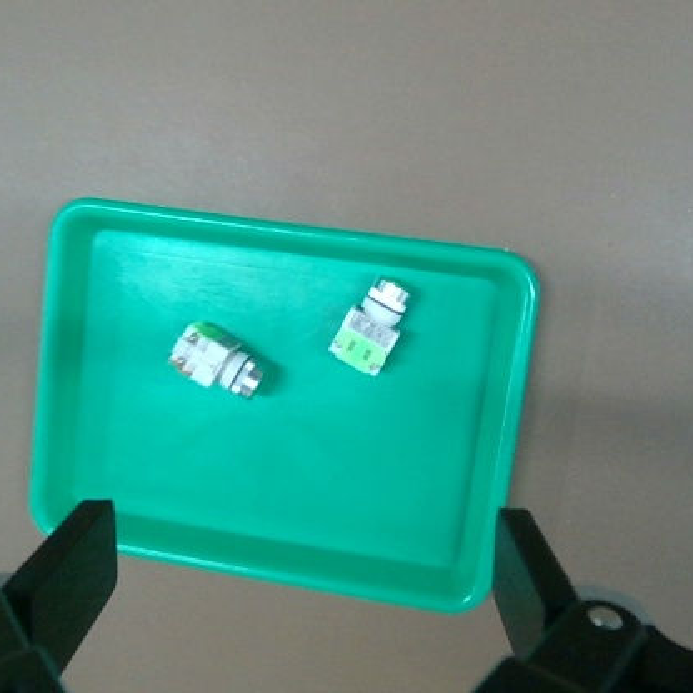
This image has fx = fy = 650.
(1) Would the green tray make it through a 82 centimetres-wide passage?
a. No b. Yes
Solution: b
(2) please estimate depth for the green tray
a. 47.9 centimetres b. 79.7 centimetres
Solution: a
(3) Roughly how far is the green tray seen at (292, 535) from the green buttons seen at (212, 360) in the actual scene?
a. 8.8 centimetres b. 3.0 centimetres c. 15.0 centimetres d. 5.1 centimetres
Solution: c
